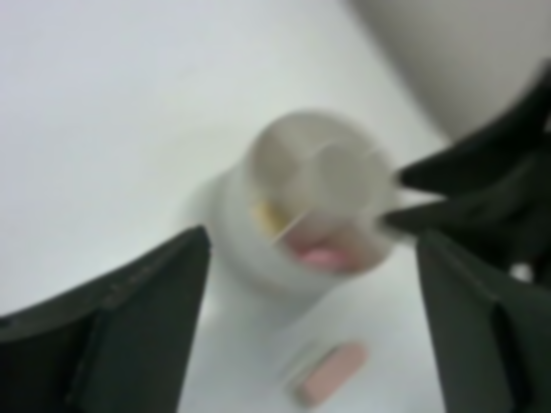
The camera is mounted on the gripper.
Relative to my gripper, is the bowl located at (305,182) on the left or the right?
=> Left
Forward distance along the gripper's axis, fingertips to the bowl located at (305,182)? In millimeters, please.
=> Around 141 mm
